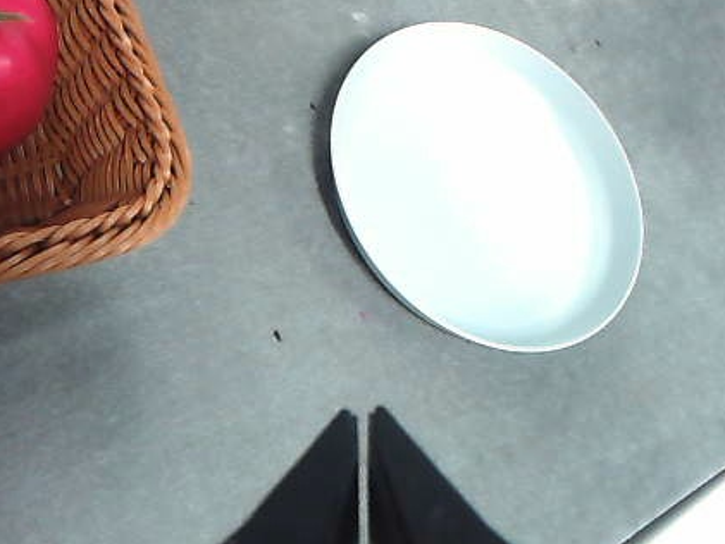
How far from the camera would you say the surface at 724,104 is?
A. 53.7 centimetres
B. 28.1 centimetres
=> A
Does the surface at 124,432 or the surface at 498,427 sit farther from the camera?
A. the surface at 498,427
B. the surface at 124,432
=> A
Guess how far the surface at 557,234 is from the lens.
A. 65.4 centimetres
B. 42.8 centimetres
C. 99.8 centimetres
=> B
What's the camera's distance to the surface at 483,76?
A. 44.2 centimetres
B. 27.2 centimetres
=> A
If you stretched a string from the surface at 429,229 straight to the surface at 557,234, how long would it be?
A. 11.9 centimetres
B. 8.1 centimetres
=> B
